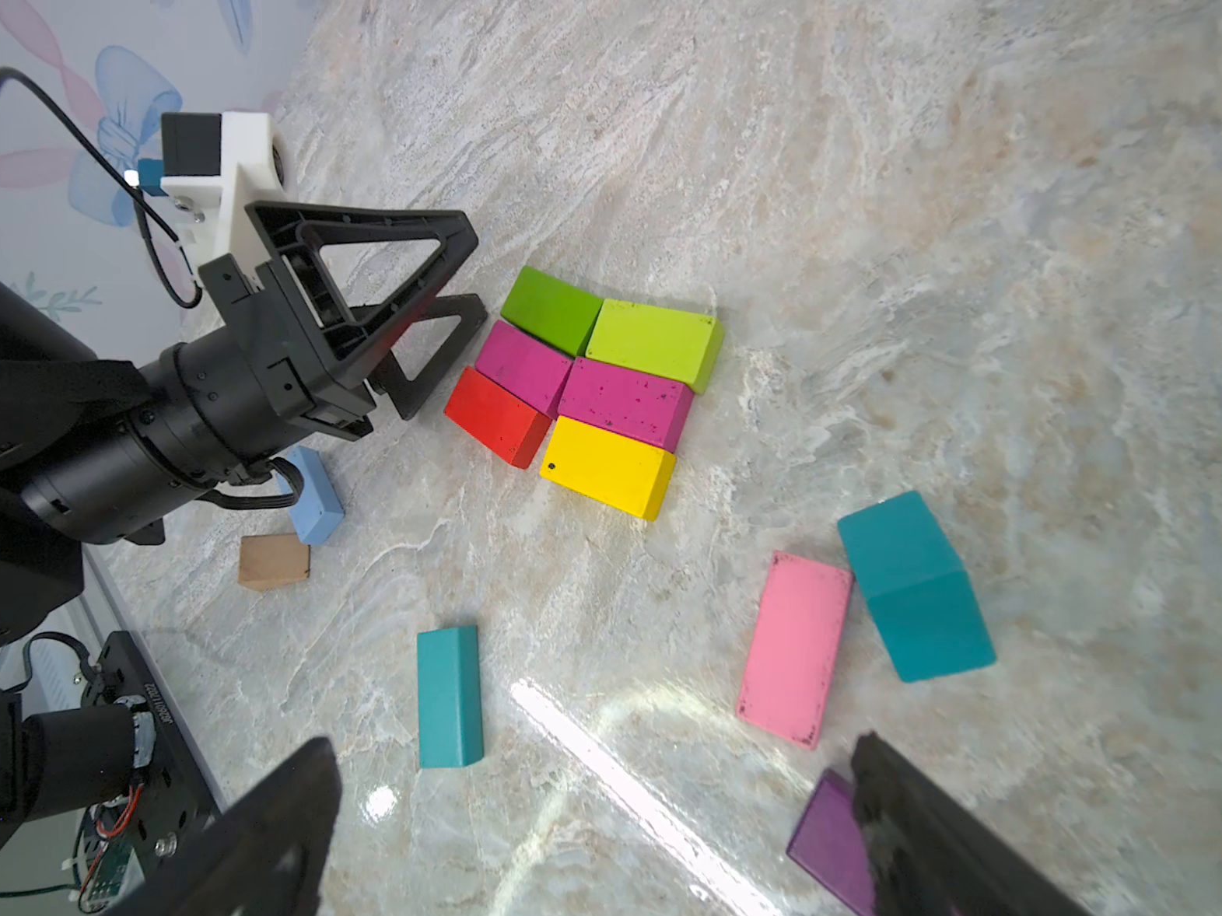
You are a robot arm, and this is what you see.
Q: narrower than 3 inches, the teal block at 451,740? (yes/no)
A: yes
